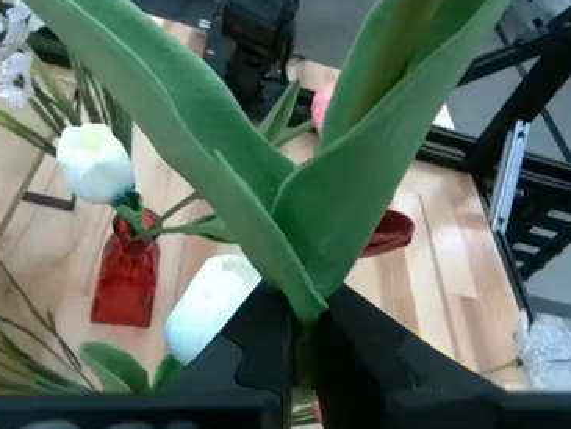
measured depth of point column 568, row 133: 115.1 inches
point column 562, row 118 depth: 119.7 inches
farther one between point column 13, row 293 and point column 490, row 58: point column 490, row 58
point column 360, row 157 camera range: 3.2 inches
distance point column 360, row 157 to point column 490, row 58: 25.0 inches
